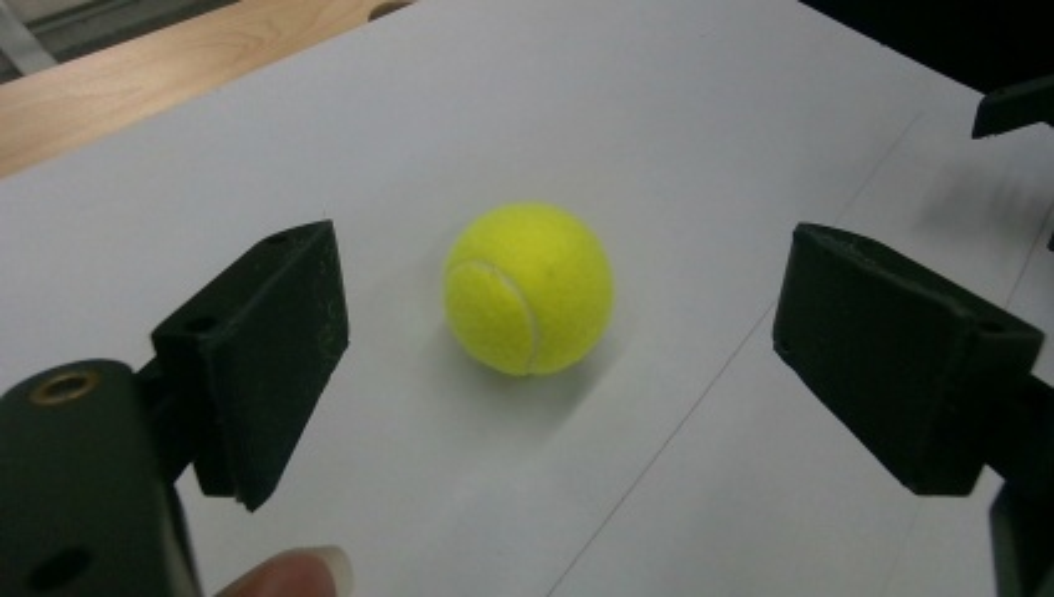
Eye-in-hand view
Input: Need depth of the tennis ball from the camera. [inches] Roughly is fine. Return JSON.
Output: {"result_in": 7}
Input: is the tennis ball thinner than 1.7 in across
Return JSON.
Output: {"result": false}
